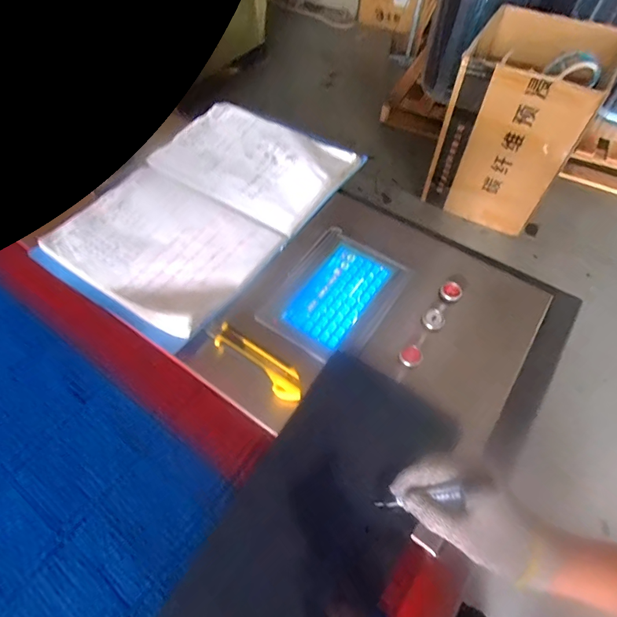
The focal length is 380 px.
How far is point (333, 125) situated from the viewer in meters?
2.578

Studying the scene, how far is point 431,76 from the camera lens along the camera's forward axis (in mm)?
1901

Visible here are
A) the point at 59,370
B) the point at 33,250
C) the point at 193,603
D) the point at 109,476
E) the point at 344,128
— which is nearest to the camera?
the point at 193,603

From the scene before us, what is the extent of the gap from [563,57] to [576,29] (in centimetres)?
8.9

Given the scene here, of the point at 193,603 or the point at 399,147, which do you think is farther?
the point at 399,147

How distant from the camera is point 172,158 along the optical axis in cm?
68.9

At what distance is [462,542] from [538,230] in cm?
156.8

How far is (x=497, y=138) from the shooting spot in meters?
1.334

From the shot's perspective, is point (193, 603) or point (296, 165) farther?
point (296, 165)

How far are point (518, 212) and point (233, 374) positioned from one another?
4.580 ft

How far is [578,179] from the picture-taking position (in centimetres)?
172.5

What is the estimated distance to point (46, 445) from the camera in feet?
1.464

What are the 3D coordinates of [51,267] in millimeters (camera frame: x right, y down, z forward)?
(-390, -62, 579)

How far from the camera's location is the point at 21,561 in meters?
0.388

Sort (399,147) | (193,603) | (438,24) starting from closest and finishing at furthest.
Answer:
(193,603) → (438,24) → (399,147)

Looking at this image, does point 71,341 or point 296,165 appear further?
point 296,165

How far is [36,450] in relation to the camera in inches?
17.58

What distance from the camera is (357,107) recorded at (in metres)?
2.523

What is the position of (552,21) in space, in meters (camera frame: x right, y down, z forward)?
(0.864, -1.016, 1.353)

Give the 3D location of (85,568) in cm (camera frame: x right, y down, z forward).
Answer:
(-22.2, 25.9, 38.0)

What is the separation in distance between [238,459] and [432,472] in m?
0.210

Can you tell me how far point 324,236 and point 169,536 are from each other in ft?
1.431

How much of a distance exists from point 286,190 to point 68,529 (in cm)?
53.6
